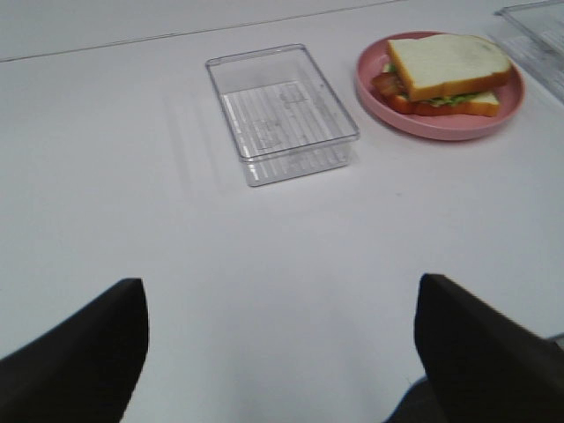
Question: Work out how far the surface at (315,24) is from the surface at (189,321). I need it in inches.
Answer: 20.5 in

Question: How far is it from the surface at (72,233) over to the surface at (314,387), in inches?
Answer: 10.8 in

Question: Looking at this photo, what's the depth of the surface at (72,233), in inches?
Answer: 17.2 in

